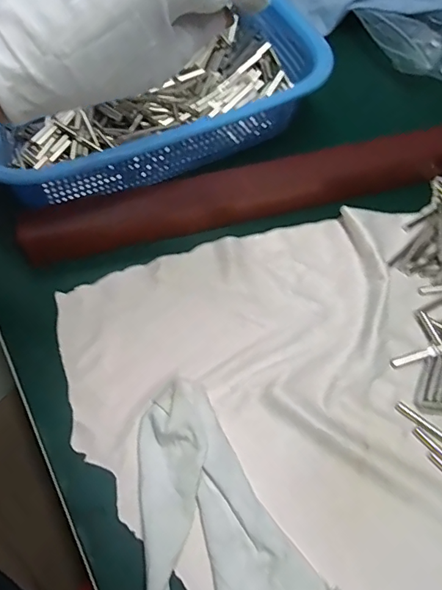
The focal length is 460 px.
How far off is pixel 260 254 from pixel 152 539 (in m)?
0.195

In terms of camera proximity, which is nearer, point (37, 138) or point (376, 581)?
point (376, 581)

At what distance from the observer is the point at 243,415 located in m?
0.303

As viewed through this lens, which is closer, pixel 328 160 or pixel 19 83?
pixel 19 83

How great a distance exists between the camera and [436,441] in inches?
11.94

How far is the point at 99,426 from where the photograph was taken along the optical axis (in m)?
0.292

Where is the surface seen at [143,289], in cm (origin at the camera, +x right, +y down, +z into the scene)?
(-5.7, -0.5, 33.2)

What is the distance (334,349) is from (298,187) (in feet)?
0.404

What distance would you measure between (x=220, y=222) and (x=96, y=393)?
0.509 feet

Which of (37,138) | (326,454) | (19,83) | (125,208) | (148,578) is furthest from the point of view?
(37,138)

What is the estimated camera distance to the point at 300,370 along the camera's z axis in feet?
1.028

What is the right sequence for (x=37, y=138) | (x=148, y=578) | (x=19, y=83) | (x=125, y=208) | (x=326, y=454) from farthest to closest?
(x=37, y=138), (x=125, y=208), (x=326, y=454), (x=148, y=578), (x=19, y=83)

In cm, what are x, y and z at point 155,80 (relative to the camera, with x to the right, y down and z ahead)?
(-3.0, -9.8, 19.9)

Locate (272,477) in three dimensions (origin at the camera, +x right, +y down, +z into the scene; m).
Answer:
(0.028, 0.105, 0.290)

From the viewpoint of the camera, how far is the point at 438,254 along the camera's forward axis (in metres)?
0.357

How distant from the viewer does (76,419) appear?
29.2 cm

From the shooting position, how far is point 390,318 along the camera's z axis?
1.104ft

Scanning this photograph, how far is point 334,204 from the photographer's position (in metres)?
0.368

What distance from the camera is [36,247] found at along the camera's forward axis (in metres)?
0.324

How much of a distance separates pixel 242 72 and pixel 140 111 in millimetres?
97

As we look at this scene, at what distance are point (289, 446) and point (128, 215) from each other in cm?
18.8

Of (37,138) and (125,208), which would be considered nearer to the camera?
(125,208)

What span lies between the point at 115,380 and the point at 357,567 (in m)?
0.170
